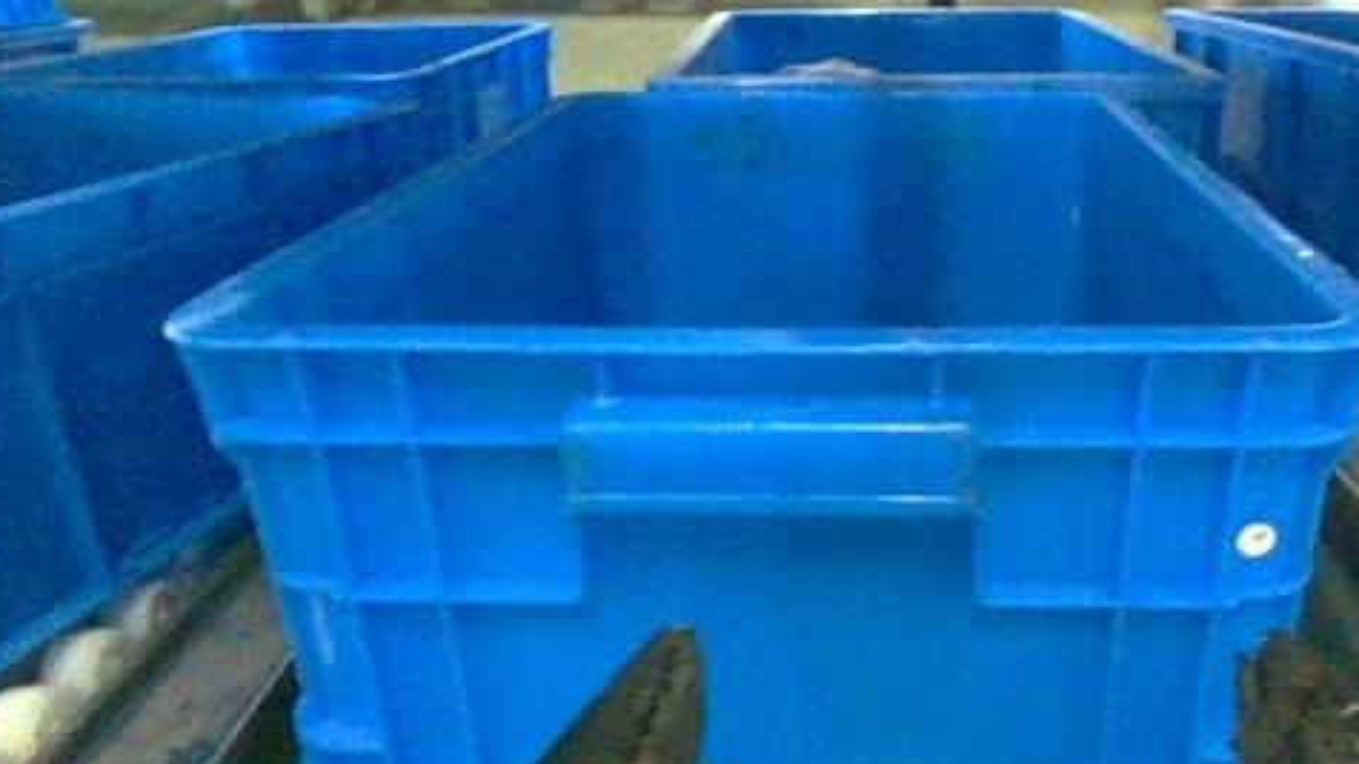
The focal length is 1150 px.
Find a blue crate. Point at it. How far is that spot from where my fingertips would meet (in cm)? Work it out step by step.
Where the fingertips would meet: at (955, 672), depth ~ 10.1 cm
Blue crate: at (776, 479), depth ~ 28.1 cm
Forward = object depth - fingertip depth = 28.1 - 10.1 = 18.0 cm
Right of the fingertips ~ -2.8 cm
Down from the fingertips ~ -0.7 cm
Total distance = sqrt(forward**2 + right**2 + down**2) = sqrt(18.0**2 + (-2.8)**2 + (-0.7)**2) = 18.2 cm
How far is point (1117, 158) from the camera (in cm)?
57.5
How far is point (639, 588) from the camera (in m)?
0.312
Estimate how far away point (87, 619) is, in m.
0.458
